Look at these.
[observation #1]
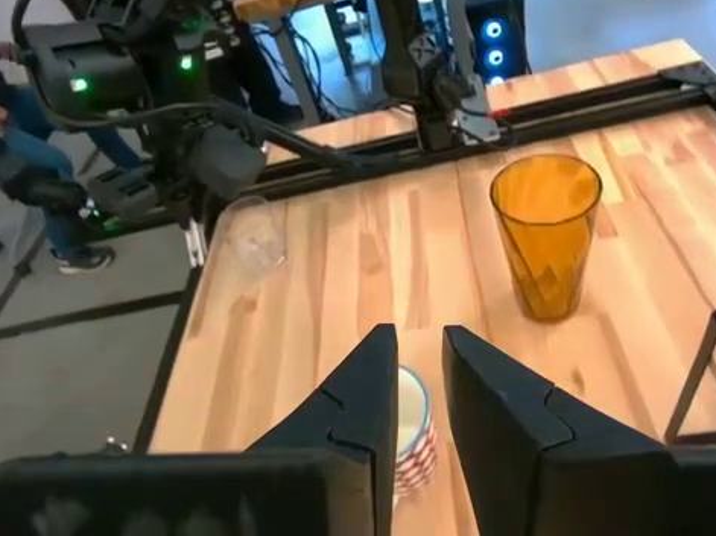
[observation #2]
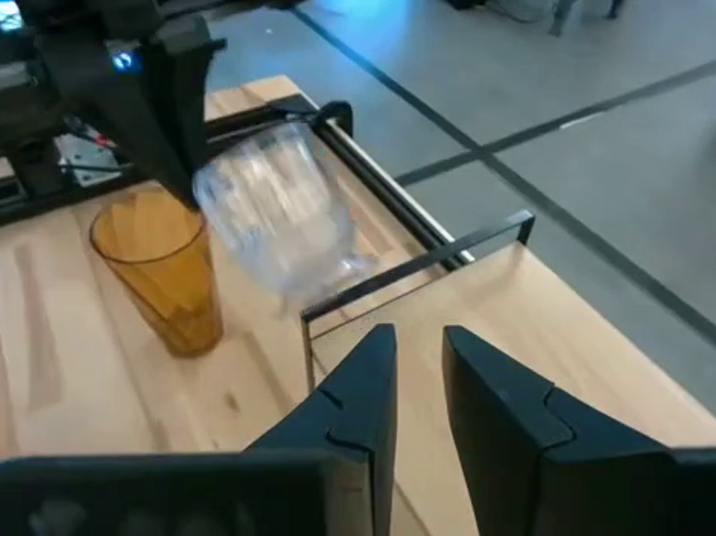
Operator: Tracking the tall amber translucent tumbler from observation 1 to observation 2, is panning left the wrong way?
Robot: no
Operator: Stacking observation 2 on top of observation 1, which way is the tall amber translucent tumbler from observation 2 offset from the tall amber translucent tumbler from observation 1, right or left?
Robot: left
